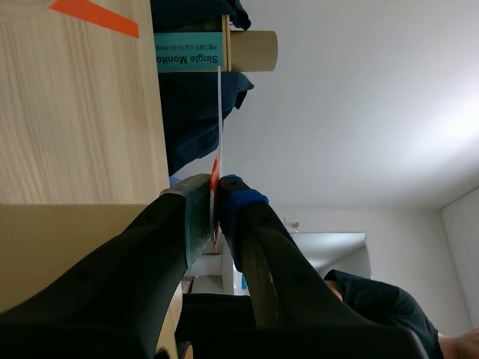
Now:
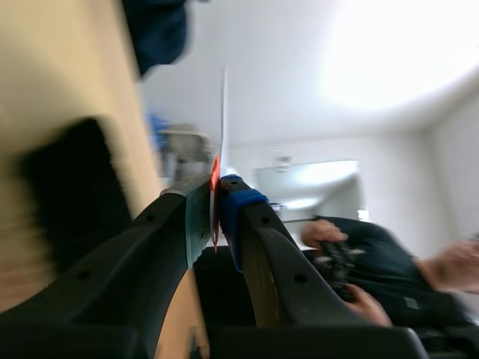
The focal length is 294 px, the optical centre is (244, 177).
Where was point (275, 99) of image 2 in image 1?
[287, 170]
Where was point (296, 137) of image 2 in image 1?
[304, 204]
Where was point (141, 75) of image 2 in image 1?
[172, 170]
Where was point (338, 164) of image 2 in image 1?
[345, 236]
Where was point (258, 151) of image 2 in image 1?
hidden
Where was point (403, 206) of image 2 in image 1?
[410, 286]
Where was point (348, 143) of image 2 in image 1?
[356, 215]
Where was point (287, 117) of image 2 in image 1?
[298, 187]
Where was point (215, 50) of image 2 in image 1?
[236, 125]
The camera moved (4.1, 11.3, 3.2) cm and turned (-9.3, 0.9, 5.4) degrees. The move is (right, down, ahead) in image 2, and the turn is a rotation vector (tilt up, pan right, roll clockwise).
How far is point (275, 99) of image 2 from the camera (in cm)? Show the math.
Match in image 1: (287, 170)
Lens distortion: small
Without the rotation = (287, 170) rotated by (9.3, -0.9, -5.4) degrees = (280, 118)
Parallax in y = 118 - 99 = 19 px
Pixels from centre = 118 - 177 = -59 px
Depth = (focal length × move down - pixels from centre × move ahead) / parallax = (294 × 11.3 - (-59) × 3.2) / 19 = (3322.2 - (-188.8)) / 19 = 3511 / 19 = 184.8 cm
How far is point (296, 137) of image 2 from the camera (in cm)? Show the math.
Match in image 1: (304, 204)
Lens distortion: small
Without the rotation = (304, 204) rotated by (9.3, -0.9, -5.4) degrees = (299, 151)
Parallax in y = 151 - 137 = 14 px
Pixels from centre = 151 - 177 = -26 px
Depth = (focal length × move down - pixels from centre × move ahead) / parallax = (294 × 11.3 - (-26) × 3.2) / 14 = (3322.2 - (-83.2)) / 14 = 3405.4 / 14 = 243.2 cm
